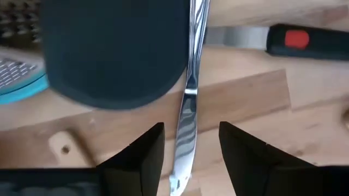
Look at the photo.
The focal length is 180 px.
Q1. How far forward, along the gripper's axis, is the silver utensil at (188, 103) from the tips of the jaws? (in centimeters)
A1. The silver utensil at (188, 103): 5.5 cm.

